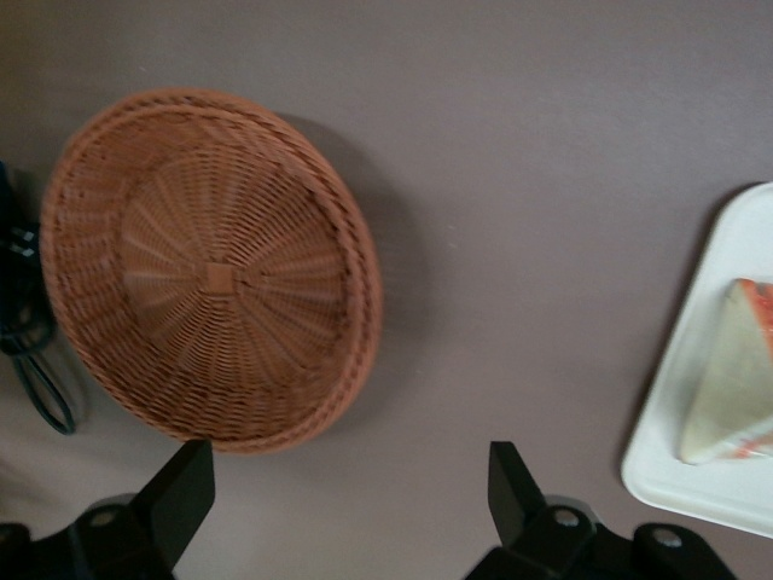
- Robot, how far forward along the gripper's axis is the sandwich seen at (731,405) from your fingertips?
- 144 mm.
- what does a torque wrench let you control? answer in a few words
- how tightly a bolt is turned
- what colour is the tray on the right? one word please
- white
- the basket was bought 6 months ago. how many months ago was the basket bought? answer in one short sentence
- the basket was bought 6 months ago.
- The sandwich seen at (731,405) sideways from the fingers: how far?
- Right 244 mm.
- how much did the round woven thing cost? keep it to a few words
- can't tell from the photo
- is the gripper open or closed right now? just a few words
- it's open
